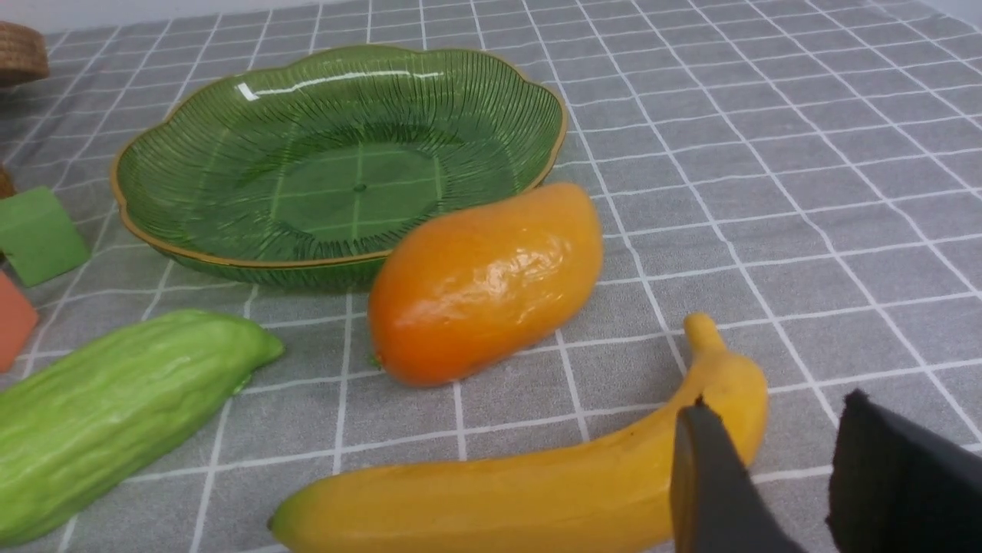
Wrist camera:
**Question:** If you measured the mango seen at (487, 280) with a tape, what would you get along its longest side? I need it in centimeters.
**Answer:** About 10.6 centimeters.

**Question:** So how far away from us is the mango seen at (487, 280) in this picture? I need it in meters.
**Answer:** Roughly 0.268 meters from the viewpoint.

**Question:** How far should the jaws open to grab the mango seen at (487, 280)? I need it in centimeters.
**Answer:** I'd estimate 6.5 centimeters.

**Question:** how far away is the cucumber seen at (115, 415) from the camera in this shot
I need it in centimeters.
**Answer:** 24.5 centimeters.

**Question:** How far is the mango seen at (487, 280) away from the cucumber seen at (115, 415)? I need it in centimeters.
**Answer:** Roughly 14.0 centimeters.

